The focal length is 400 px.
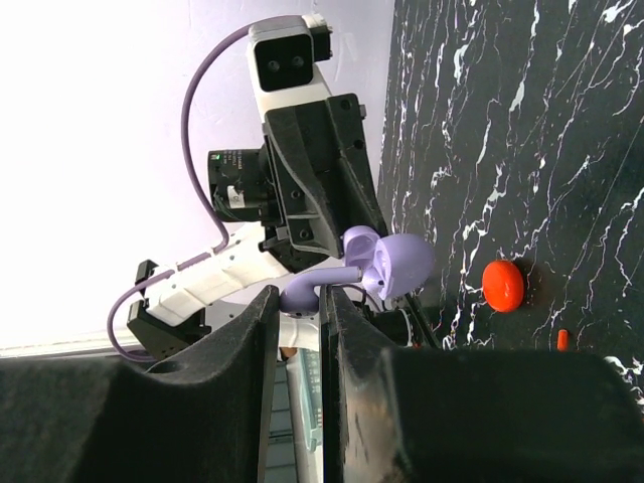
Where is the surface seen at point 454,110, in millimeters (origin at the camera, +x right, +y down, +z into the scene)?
(156, -160, 468)

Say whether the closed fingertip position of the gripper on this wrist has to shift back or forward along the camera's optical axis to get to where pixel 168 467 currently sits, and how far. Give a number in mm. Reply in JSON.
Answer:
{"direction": "back", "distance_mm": 111}

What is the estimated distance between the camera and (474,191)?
437 millimetres

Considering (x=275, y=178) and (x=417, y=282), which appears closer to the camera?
(x=417, y=282)

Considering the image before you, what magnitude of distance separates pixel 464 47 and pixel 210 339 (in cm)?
45.8

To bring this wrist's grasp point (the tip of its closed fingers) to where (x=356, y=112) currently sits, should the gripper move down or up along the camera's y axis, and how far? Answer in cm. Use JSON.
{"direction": "up", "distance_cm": 11.0}

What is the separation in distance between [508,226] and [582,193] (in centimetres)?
9.5

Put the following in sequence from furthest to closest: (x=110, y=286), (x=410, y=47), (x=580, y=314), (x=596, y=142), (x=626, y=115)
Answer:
(x=110, y=286)
(x=410, y=47)
(x=580, y=314)
(x=596, y=142)
(x=626, y=115)

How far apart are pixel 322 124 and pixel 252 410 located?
0.248 meters

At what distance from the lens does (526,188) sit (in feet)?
1.142

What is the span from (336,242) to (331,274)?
0.262ft

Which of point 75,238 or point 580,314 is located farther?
point 75,238

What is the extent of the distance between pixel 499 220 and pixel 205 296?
0.339 meters

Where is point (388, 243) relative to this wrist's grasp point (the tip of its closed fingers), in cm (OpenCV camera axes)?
(4.3, -1.8, 6.1)

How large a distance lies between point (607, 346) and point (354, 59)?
0.597m

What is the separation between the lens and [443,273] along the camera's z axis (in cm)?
53.2

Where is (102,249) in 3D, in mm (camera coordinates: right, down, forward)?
(-464, 8, 827)

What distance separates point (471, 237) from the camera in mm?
452

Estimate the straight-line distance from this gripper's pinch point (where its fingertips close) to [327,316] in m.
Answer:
0.043

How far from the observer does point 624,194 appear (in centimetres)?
25.3

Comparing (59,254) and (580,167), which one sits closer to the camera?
(580,167)

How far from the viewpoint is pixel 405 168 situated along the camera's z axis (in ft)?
2.130

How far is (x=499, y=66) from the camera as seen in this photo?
14.69 inches

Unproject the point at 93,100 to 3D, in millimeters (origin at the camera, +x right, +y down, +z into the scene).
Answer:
(-391, -247, 667)

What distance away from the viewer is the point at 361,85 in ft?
2.364

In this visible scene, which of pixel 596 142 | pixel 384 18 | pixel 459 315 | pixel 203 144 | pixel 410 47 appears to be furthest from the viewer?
pixel 203 144

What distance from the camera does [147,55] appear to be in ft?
2.114
